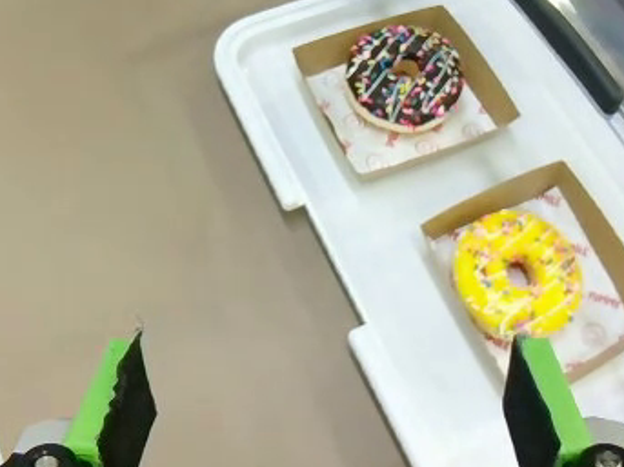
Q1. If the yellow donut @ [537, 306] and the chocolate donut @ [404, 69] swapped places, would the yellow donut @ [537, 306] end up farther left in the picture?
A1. Yes

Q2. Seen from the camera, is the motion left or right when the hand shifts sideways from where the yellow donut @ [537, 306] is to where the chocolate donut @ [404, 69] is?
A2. Left

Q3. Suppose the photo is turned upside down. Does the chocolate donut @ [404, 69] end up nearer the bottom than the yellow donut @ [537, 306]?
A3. Yes

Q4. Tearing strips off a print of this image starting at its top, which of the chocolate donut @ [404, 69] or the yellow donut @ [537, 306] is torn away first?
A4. The chocolate donut

